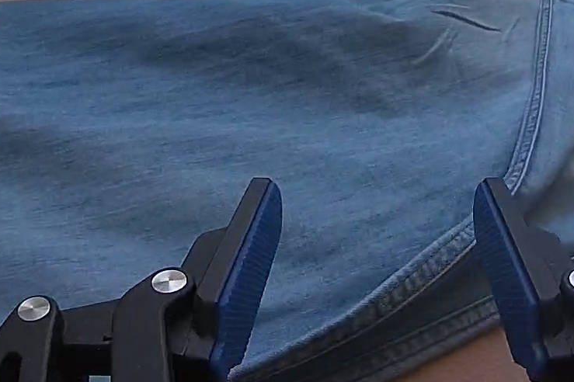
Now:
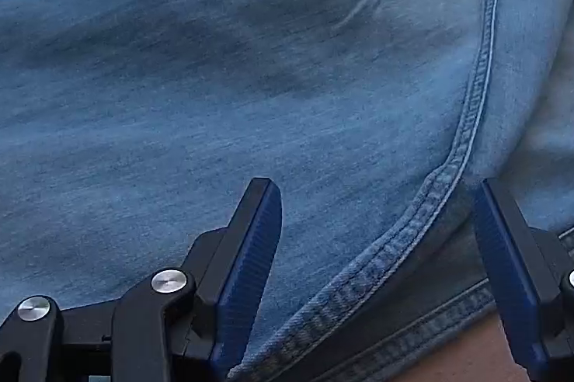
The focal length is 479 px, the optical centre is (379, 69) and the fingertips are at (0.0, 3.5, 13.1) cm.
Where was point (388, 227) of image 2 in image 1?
[457, 223]
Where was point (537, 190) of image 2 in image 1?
out of view
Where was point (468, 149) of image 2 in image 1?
[524, 167]
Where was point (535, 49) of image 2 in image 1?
out of view
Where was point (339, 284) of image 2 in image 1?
[414, 266]
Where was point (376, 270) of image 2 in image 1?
[443, 258]
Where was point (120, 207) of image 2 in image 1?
[235, 187]
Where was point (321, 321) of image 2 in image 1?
[388, 300]
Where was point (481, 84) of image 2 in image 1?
[535, 118]
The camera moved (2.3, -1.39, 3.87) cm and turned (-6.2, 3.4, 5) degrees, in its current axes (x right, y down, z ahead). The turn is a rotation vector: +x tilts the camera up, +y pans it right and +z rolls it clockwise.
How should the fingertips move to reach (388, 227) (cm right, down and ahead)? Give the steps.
Match in image 1: (457, 223)
Lens distortion: small
Without the rotation = (457, 223) rotated by (6.2, -3.4, -5) degrees = (437, 161)
Shift in y = 161 - 227 = -66 px
Pixels from centre = 161 - 69 = 92 px
Depth = (focal length · move down - pixels from centre · move ahead) / shift = (479 · (-1.39) - 92 · 3.87) / (-66) = (-665.81 - 356.04) / (-66) = -1021.85 / (-66) = 15.5 cm
Right of the camera ≈ 0.3 cm
Down from the camera ≈ 5.3 cm
Offset = (right, down, depth) - fingertips = (0.3, 5.3, 15.5) - (0.0, 3.5, 13.1) = (0.3, 1.8, 2.4) cm
Would the fingertips close on that exact spot? no
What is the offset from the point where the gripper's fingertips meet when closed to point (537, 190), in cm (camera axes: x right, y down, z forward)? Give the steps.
Match in image 1: out of view, so can't triangulate
Depth by eye ≈ 19.9 cm
Right of the camera ≈ 7.0 cm
Down from the camera ≈ 5.4 cm
Offset = (right, down, depth) - fingertips = (7.0, 5.4, 19.9) - (0.0, 3.5, 13.1) = (7.0, 1.9, 6.8) cm
Would the fingertips close on that exact spot? no
